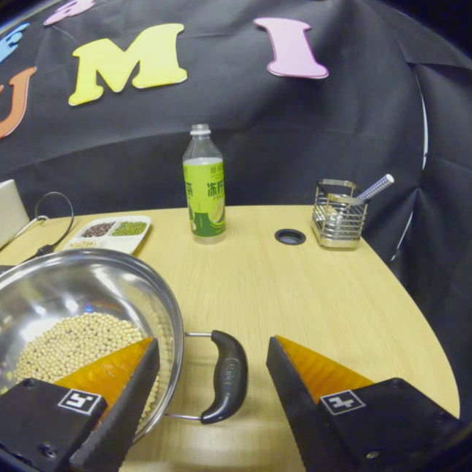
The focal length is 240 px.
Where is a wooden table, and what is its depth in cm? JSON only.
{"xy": [298, 297], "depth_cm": 27.2}
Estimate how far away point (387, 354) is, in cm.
17.6
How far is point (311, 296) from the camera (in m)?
0.270
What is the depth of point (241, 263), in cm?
34.4
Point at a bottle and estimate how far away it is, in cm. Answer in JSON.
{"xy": [204, 183], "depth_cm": 33.7}
